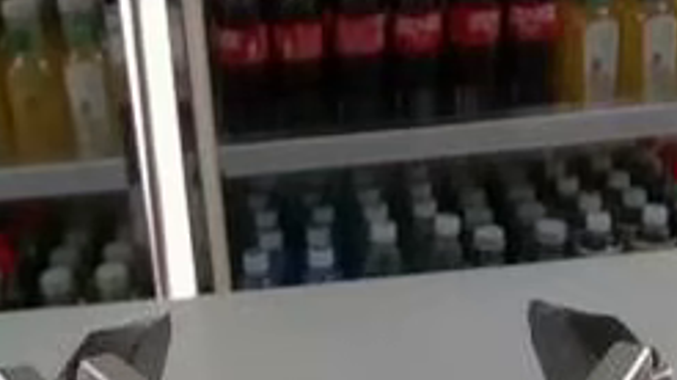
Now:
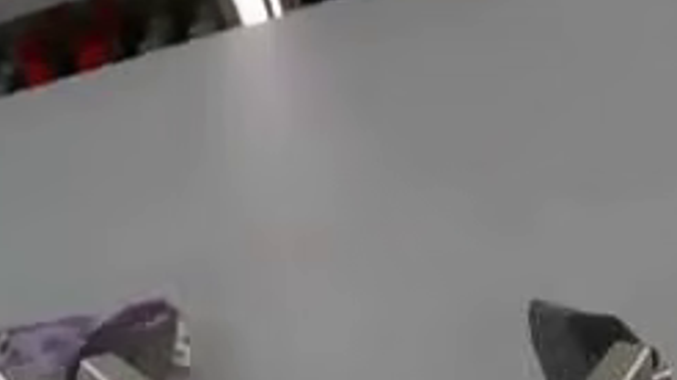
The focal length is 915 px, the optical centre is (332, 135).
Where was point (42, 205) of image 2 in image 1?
out of view
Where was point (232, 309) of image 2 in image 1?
out of view
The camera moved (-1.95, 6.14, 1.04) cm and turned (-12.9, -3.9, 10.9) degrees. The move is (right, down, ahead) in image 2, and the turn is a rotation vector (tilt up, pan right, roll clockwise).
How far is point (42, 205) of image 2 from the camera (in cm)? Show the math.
Match in image 1: out of view, so can't triangulate
Estimated depth ≈ 47.0 cm
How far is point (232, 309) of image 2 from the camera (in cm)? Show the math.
Match in image 1: out of view, so can't triangulate
Estimated depth ≈ 35.9 cm
